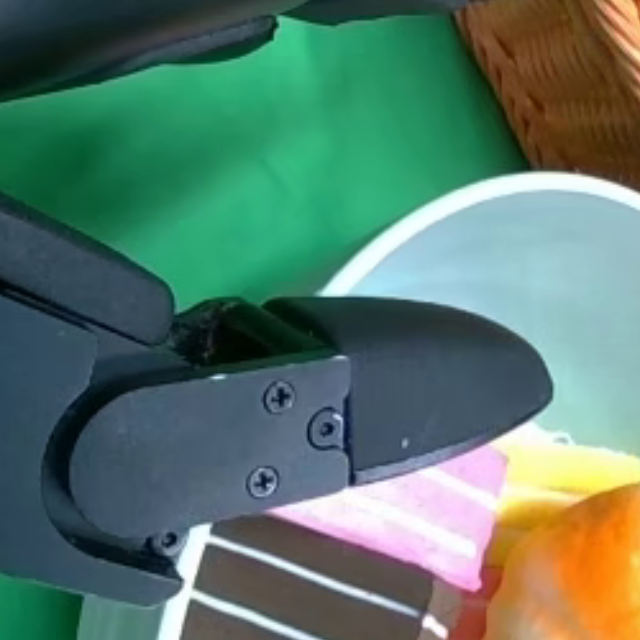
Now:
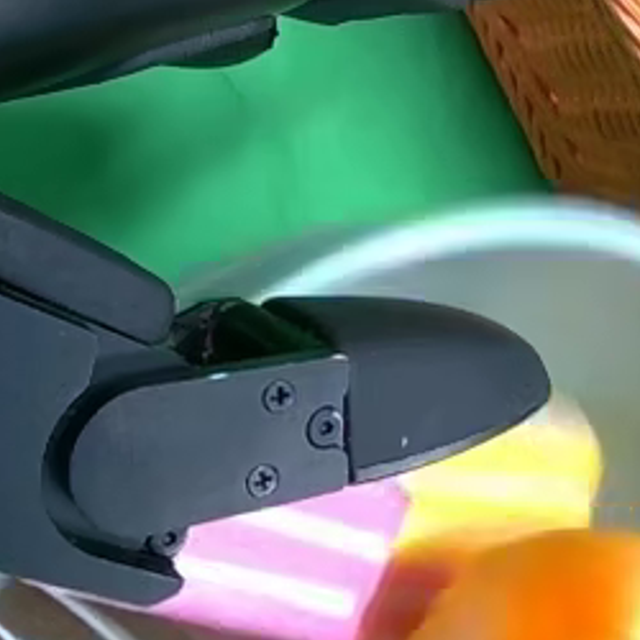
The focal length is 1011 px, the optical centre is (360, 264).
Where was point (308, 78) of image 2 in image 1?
[339, 156]
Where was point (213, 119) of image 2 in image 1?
[247, 198]
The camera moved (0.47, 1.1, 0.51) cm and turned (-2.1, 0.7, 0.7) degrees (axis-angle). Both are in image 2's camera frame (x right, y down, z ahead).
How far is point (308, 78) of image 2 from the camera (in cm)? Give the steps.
In image 1: (339, 156)
Lens distortion: small
With the camera's turn undone = (339, 156) rotated by (2.1, -0.7, -0.7) degrees = (325, 119)
Disparity in y = 119 - 78 = 41 px
Pixels from centre = 119 - 264 = -145 px
Depth = (focal length × move down - pixels from centre × move ahead) / disparity = (1011 × 1.1 - (-145) × 0.51) / 41 = (1112.1 - (-73.95)) / 41 = 1186.05 / 41 = 28.9 cm
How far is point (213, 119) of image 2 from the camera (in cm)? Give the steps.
In image 1: (247, 198)
Lens distortion: small
With the camera's turn undone = (247, 198) rotated by (2.1, -0.7, -0.7) degrees = (233, 162)
Disparity in y = 162 - 119 = 43 px
Pixels from centre = 162 - 264 = -102 px
Depth = (focal length × move down - pixels from centre × move ahead) / disparity = (1011 × 1.1 - (-102) × 0.51) / 43 = (1112.1 - (-52.02)) / 43 = 1164.12 / 43 = 27.1 cm
